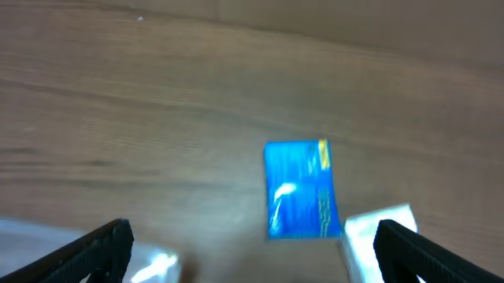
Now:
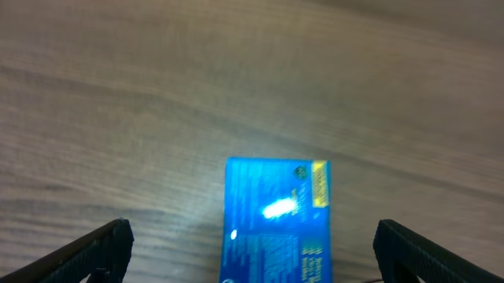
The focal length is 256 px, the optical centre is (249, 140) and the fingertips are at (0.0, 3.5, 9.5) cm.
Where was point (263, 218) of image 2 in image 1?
[291, 177]
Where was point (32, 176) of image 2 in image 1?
[138, 165]
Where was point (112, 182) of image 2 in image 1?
[188, 165]
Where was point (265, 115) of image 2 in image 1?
[284, 116]
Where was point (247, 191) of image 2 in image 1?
[280, 162]
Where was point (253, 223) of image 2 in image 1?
[285, 181]
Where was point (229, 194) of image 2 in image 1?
[269, 165]
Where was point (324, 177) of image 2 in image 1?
[326, 149]
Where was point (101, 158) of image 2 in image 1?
[180, 151]
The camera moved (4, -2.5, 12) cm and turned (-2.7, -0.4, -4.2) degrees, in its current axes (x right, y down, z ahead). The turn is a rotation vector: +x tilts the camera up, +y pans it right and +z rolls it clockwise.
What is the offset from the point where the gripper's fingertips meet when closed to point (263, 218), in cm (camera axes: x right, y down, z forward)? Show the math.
In image 1: (291, 177)
Lens distortion: small
With the camera's turn undone = (291, 177) rotated by (2.7, 0.4, 4.2) degrees = (290, 168)
Parallax in y = 168 - 218 = -50 px
Pixels from centre = 168 - 140 = 28 px
Depth = (focal length · move down - pixels from centre · move ahead) / parallax = (256 · (-2.5) - 28 · 12) / (-50) = (-640 - 336) / (-50) = -976 / (-50) = 19.5 cm
Right of the camera = (x - centre x) · depth / focal length = (263 - 249) · 19.5 / 256 = 1.1 cm
Down from the camera = (y - centre y) · depth / focal length = (218 - 140) · 19.5 / 256 = 5.9 cm
Offset = (right, down, depth) - fingertips = (1.1, 5.9, 19.5) - (0.0, 3.5, 9.5) = (1.1, 2.4, 10.0) cm
Between the fingers? no
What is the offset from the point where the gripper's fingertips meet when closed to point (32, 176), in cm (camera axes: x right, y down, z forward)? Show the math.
In image 1: (138, 165)
Lens distortion: small
With the camera's turn undone = (138, 165) rotated by (2.7, 0.4, 4.2) degrees = (139, 145)
Parallax in x = 139 - 32 = 107 px
Pixels from centre = 139 - 249 = -110 px
Depth = (focal length · move right - pixels from centre · move ahead) / parallax = (256 · 4 - (-110) · 12) / 107 = (1024 - (-1320)) / 107 = 2344 / 107 = 21.9 cm
Right of the camera ≈ -18.8 cm
Down from the camera ≈ 3.1 cm
Offset = (right, down, depth) - fingertips = (-18.8, 3.1, 21.9) - (0.0, 3.5, 9.5) = (-18.8, -0.4, 12.4) cm
Between the fingers? no
